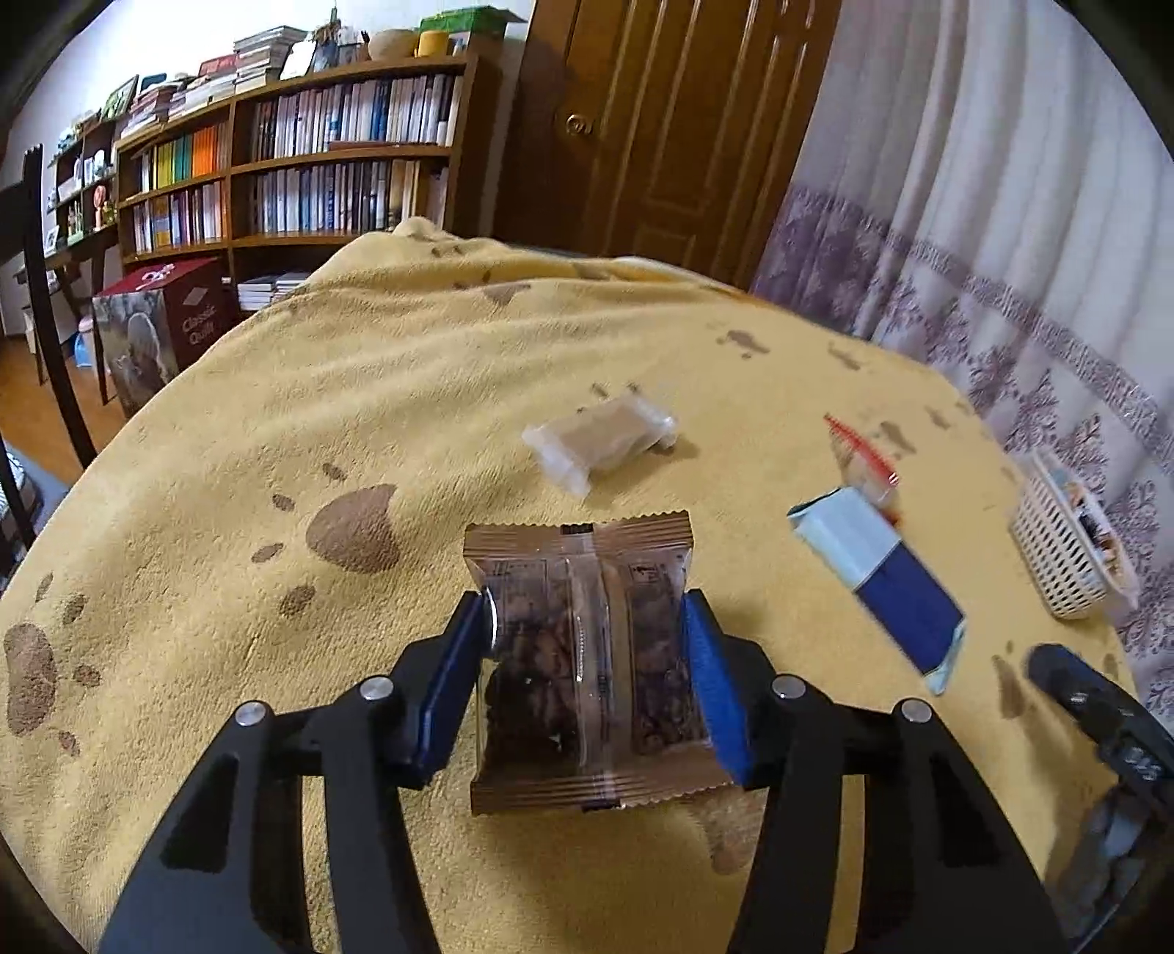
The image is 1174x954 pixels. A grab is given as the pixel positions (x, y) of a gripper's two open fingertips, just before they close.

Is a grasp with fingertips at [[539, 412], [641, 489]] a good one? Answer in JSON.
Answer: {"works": true}

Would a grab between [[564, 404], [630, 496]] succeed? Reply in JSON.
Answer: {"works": true}

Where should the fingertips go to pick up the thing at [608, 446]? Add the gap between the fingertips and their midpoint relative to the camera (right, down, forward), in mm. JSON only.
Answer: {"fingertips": [[569, 409], [641, 479]], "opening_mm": 55, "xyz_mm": [10, -20, 221]}

